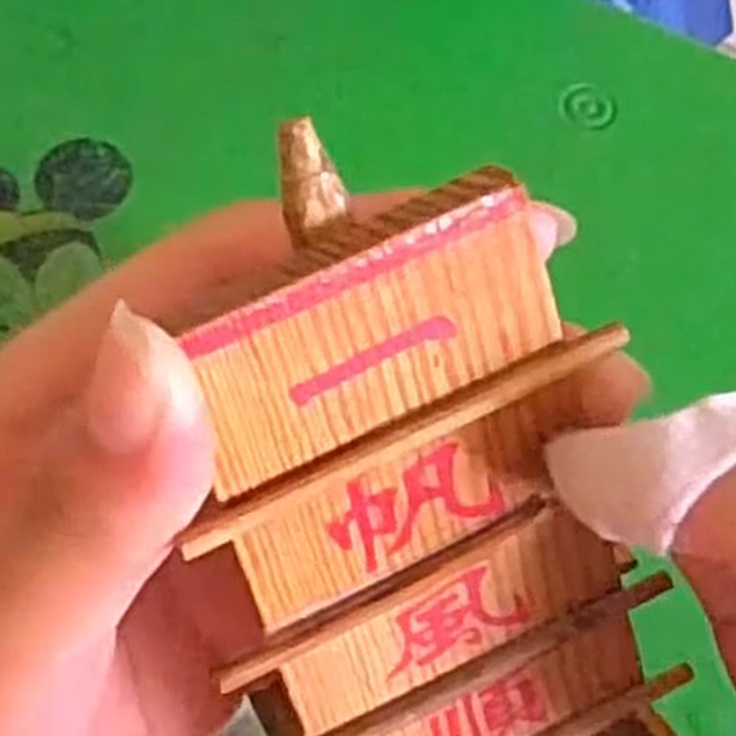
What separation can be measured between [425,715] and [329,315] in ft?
0.216

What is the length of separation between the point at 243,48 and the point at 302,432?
11.89 inches

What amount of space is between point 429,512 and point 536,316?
0.028 metres

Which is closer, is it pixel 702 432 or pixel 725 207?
pixel 702 432

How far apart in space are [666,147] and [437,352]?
29.7 centimetres

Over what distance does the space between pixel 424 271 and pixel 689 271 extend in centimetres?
27.8

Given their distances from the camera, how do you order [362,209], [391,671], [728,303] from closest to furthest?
[362,209] < [391,671] < [728,303]

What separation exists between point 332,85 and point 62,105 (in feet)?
0.302

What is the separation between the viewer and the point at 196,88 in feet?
1.334

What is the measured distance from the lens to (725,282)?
0.388 metres

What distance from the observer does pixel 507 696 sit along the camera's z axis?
0.168 m

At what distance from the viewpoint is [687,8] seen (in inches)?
21.29

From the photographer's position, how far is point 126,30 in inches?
16.36

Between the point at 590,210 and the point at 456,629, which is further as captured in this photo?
the point at 590,210

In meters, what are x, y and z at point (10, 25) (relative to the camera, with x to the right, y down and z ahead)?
(-0.125, -0.119, 0.419)

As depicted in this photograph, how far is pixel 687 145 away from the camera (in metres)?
0.410

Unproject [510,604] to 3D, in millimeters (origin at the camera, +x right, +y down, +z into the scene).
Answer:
(20, 33, 160)

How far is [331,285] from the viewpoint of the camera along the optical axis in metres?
0.126

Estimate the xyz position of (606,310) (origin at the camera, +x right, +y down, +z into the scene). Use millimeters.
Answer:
(76, -18, 381)

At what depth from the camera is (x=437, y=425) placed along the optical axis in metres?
0.139

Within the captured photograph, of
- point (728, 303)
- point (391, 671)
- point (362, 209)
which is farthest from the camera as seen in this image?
point (728, 303)

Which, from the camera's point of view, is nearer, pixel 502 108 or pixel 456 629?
pixel 456 629

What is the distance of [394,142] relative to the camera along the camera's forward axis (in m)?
0.400
